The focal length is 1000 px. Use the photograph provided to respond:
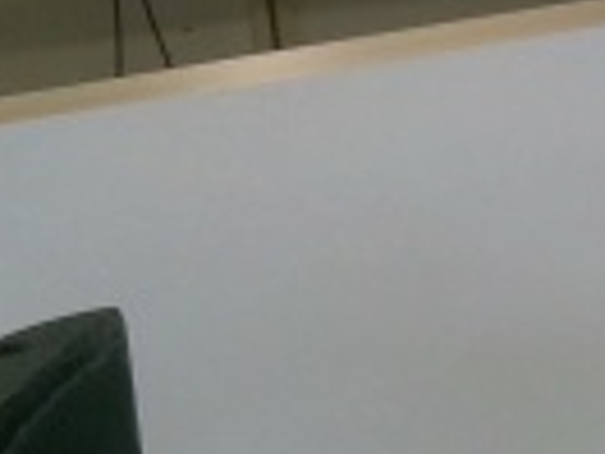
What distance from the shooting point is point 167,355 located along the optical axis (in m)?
0.277

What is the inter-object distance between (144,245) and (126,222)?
0.019m

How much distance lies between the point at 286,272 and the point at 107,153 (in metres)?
0.116

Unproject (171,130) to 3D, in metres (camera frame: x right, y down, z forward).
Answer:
(-0.048, -0.036, 0.405)

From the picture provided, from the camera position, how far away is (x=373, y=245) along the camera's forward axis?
31.3 centimetres

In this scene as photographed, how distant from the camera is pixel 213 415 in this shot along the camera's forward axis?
0.252 m

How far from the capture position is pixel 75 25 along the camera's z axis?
149.1cm

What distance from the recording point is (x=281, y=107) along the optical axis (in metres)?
0.413

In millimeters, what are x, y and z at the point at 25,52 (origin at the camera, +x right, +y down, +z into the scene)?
(-368, -236, 1484)

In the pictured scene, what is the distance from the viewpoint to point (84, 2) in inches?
58.22

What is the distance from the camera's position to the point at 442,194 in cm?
33.6

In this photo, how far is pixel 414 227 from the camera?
320mm

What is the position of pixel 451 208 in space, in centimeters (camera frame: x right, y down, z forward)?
(5.0, -0.6, 32.7)

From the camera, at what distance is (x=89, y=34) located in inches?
59.05
